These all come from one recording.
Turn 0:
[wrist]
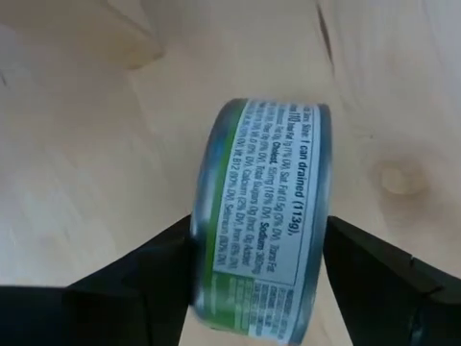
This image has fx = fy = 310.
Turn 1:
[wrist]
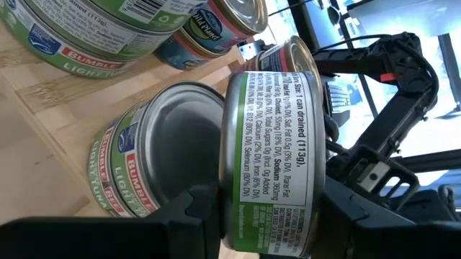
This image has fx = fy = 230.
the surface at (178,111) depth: 12.2 centimeters.
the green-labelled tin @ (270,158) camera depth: 7.4 centimeters.
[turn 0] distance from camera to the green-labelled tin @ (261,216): 8.5 centimeters.
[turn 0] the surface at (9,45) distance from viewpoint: 16.0 centimeters.
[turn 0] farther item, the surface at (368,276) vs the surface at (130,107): The surface at (130,107).
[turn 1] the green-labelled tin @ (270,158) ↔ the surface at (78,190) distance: 28.4 centimeters.
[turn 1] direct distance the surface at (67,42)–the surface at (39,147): 19.2 centimeters.
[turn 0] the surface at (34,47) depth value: 15.9 centimeters.
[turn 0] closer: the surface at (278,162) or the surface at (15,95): The surface at (278,162).
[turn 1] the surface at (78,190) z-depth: 27.2 centimeters.
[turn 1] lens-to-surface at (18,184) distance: 23.2 centimeters.
